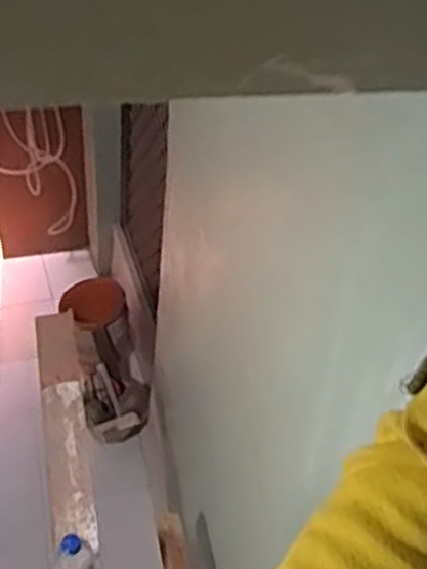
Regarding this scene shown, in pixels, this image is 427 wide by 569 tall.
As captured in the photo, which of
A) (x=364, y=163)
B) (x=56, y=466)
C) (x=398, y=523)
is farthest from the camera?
(x=364, y=163)

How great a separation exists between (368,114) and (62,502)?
5.144ft

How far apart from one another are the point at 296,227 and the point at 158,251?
0.562 meters

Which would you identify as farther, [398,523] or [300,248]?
[300,248]

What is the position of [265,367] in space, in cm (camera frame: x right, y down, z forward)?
(17.3, 27.8, 261.3)

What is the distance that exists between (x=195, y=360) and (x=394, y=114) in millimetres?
1026

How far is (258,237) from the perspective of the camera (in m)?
2.705

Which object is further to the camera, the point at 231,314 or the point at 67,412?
the point at 231,314

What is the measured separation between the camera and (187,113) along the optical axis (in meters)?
2.823

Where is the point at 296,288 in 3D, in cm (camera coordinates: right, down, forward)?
(26.9, 1.4, 259.8)

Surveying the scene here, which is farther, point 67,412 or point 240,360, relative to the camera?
point 240,360

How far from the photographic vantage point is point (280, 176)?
2.680 metres

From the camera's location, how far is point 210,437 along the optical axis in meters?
2.639

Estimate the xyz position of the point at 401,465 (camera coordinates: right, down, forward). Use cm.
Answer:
(7.0, 6.7, 29.1)

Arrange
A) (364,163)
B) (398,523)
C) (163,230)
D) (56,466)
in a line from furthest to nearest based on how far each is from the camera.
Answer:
1. (163,230)
2. (364,163)
3. (56,466)
4. (398,523)

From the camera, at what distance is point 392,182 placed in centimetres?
248.4

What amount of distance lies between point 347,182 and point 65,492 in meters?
1.436

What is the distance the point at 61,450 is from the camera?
5.386 ft

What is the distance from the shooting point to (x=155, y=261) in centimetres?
295.9

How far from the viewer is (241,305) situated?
8.907ft

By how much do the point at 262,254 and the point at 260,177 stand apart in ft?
0.850

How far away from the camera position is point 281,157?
2.676 meters

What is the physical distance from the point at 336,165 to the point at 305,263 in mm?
324
